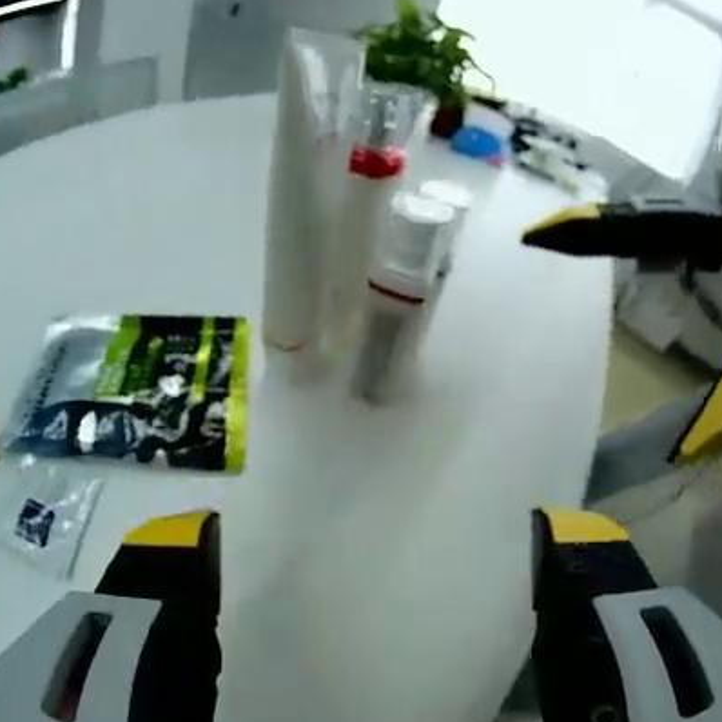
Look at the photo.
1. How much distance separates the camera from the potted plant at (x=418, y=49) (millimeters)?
733 mm
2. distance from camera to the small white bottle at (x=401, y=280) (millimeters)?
168 mm
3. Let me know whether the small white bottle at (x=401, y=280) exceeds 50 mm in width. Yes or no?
no
